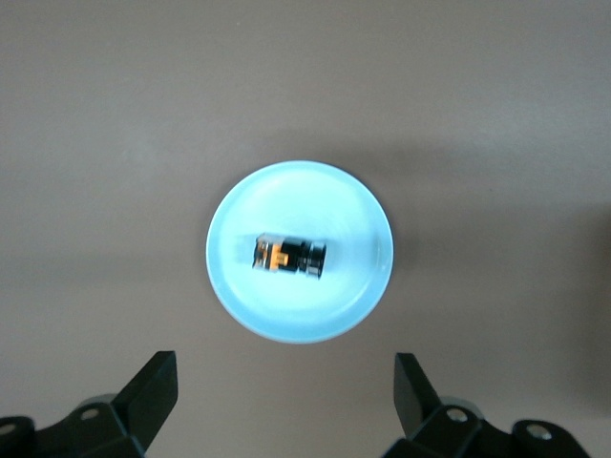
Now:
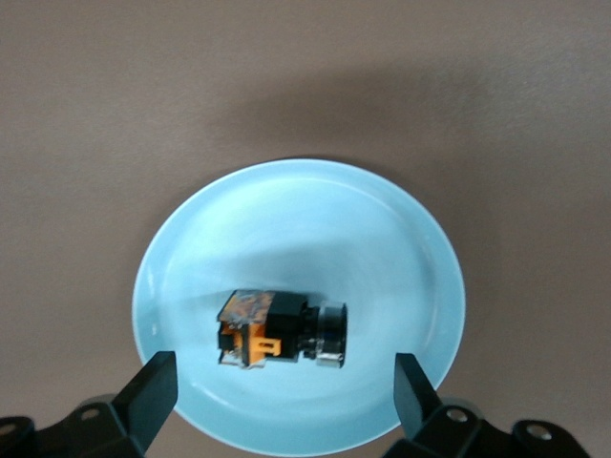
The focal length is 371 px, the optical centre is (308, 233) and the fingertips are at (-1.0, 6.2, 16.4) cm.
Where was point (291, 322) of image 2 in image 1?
[295, 249]
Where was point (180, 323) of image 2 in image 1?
[230, 248]
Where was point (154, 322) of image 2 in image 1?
[216, 245]
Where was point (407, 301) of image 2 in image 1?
[361, 252]
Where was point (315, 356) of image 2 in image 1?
[305, 270]
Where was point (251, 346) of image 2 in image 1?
[272, 258]
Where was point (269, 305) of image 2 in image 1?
[284, 238]
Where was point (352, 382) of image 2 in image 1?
[325, 292]
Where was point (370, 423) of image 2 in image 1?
[334, 322]
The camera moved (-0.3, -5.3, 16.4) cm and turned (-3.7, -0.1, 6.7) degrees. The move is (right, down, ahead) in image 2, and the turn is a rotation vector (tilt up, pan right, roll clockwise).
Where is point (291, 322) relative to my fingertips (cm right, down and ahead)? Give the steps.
Match in image 1: (295, 249)
Lens distortion: small
Without the rotation = (295, 249) rotated by (3.7, 0.1, -6.7) degrees = (296, 226)
Shift in y = 226 − 322 = -96 px
Pixels from centre = 226 − 233 = -7 px
Depth = (focal length × move down − pixels from centre × move ahead) ÷ shift = (371 × (-5.3) − (-7) × 16.4) ÷ (-96) = (-1966.3 − (-114.8)) ÷ (-96) = -1851.5 ÷ (-96) = 19.3 cm
Right of the camera = (x − centre x) × depth ÷ focal length = (291 − 308) × 19.3 ÷ 371 = -0.9 cm
Down from the camera = (y − centre y) × depth ÷ focal length = (322 − 233) × 19.3 ÷ 371 = 4.6 cm
Offset = (right, down, depth) − fingertips = (-0.9, 4.6, 19.3) − (-1.0, 6.2, 16.4) = (0.1, -1.6, 2.9) cm
Between the fingers? no
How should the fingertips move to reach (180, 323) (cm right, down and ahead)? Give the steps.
Match in image 1: (230, 248)
Lens distortion: small
Without the rotation = (230, 248) rotated by (3.7, 0.1, -6.7) degrees = (232, 233)
Shift in y = 233 − 323 = -90 px
Pixels from centre = 233 − 233 = 0 px
Depth = (focal length × move down − pixels from centre × move ahead) ÷ shift = (371 × (-5.3) − 0 × 16.4) ÷ (-90) = (-1966.3 − 0) ÷ (-90) = -1966.3 ÷ (-90) = 21.8 cm
Right of the camera = (x − centre x) × depth ÷ focal length = (180 − 308) × 21.8 ÷ 371 = -7.5 cm
Down from the camera = (y − centre y) × depth ÷ focal length = (323 − 233) × 21.8 ÷ 371 = 5.3 cm
Offset = (right, down, depth) − fingertips = (-7.5, 5.3, 21.8) − (-1.0, 6.2, 16.4) = (-6.5, -0.9, 5.4) cm
Between the fingers? no
